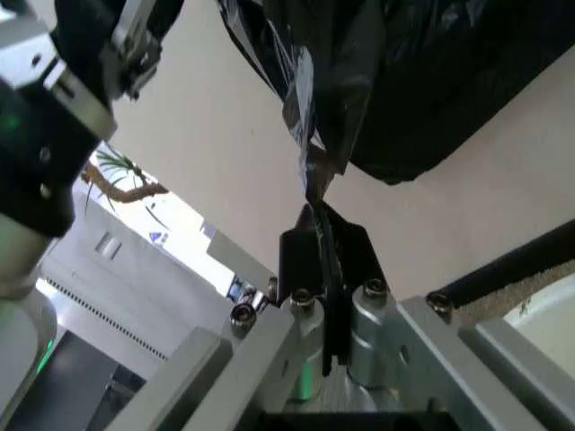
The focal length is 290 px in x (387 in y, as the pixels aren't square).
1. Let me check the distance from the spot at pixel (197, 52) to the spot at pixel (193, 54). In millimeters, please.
8
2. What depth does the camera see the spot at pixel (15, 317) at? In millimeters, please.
155
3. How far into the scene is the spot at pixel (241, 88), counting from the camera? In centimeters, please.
48.3
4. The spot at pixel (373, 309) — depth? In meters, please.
0.091
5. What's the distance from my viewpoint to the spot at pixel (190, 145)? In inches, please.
23.7
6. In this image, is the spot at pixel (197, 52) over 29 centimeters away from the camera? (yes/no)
Yes.
